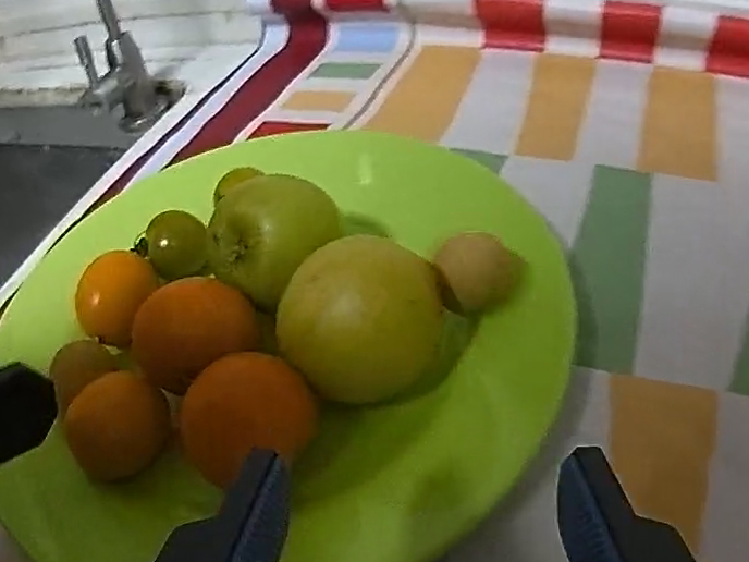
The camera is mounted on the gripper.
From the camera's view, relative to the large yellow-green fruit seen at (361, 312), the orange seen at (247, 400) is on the left.
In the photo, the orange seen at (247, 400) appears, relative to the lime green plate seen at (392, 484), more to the left.
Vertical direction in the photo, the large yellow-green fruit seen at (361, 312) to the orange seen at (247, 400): down.
